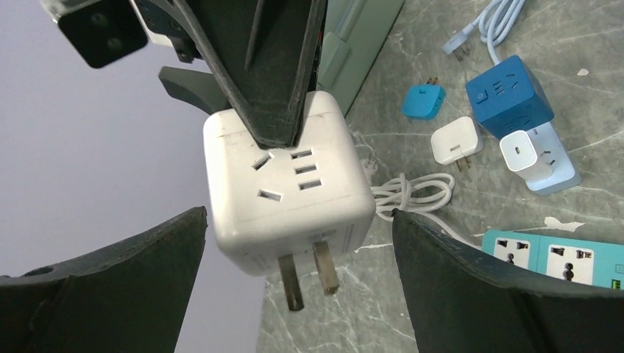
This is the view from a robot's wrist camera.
Would the plug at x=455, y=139 sit on the left once the photo is rotated through 180 degrees?
A) no
B) yes
=> B) yes
Swinging the camera left or right would put the plug farther from the centre of view. Which is it?
A) right
B) left
=> B) left
